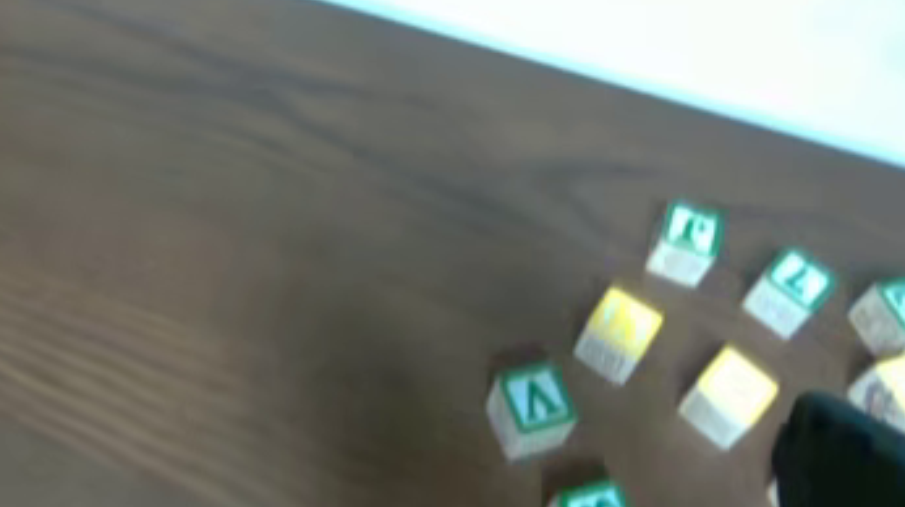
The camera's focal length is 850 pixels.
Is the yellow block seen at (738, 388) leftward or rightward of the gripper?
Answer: right
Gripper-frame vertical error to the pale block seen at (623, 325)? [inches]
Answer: down 7.8 in
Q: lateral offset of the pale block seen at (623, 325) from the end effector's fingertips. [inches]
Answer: right 5.2 in
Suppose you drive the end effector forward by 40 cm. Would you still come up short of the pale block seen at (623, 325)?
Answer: nope
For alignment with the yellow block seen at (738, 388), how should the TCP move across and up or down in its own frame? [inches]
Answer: right 7.2 in and down 8.4 in
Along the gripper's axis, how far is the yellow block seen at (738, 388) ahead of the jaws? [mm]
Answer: 244 mm
